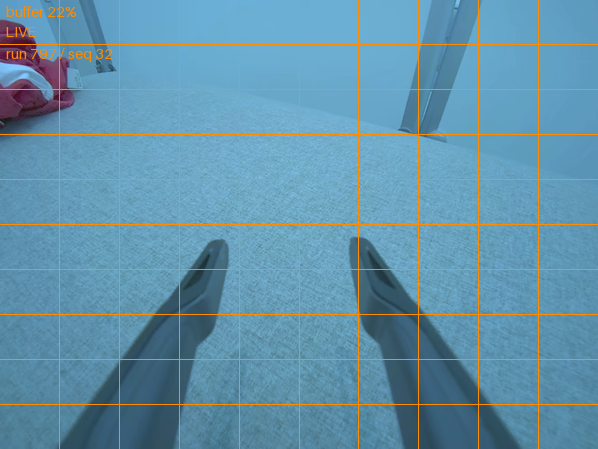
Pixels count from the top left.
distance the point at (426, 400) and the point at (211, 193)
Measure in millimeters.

~193 mm

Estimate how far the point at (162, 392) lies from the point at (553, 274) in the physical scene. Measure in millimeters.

~212 mm

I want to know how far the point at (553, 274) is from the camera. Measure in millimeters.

~183 mm

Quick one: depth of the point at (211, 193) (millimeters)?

~224 mm

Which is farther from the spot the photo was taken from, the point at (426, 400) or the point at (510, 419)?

the point at (510, 419)

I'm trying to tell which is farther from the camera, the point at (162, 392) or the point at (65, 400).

the point at (65, 400)

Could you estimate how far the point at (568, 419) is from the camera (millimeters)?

~127 mm

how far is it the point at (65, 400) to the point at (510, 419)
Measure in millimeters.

~187 mm

